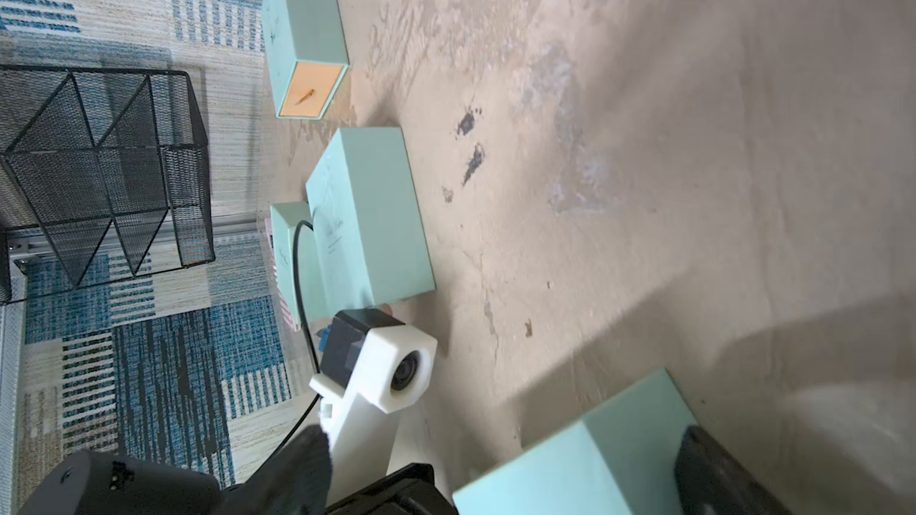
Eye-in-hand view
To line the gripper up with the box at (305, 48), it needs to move 0.14m to the left.
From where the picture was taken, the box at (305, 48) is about 0.28m away.
